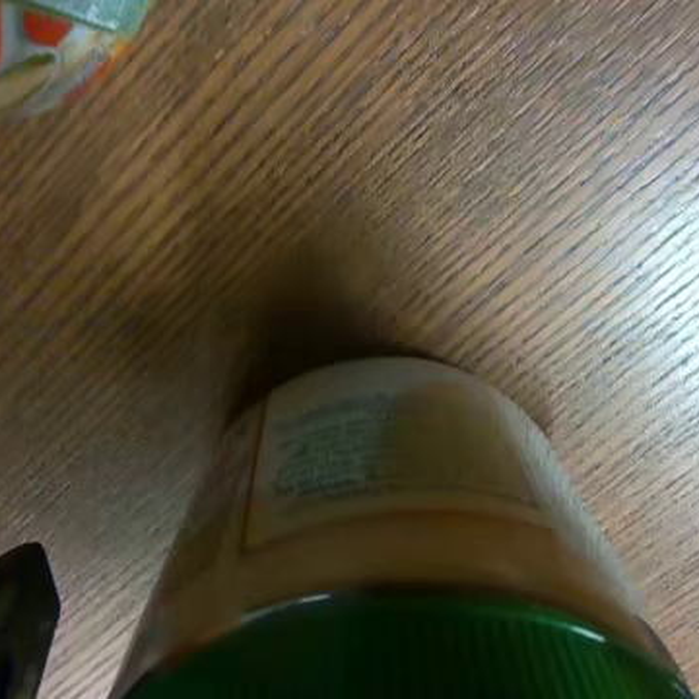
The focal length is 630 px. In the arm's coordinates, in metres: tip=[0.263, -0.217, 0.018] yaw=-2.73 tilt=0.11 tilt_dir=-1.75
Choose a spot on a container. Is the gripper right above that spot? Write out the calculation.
Container: at (393, 565)
Going straight down, the gripper lands at: (381, 478)
Gap right in the image ≈ -0.001 m
Gap up in the image ≈ 0.025 m, ignoring height (the point only appears below the landing spot because of the viewpoint)
Image right, in the arm's axes = (cos(yaw), sin(yaw)) = (cos(-2.73), sin(-2.73)) = (-0.916, -0.400)
Image up, in the arm's axes = (-sin(yaw), cos(yaw)) = (0.400, -0.916)
Move = gap right × image right + gap up × image up = -0.001 × (-0.916, -0.400) + 0.025 × (0.400, -0.916) = (0.011, -0.023) m
Target = tip + move = (0.263, -0.217) + (0.011, -0.023) = (0.274, -0.240) m
Distance to move = √(0.011² + (-0.023)²) = 0.025 m
Lined up (within 0.02 m)? 0.025 ≥ 0.02, so no
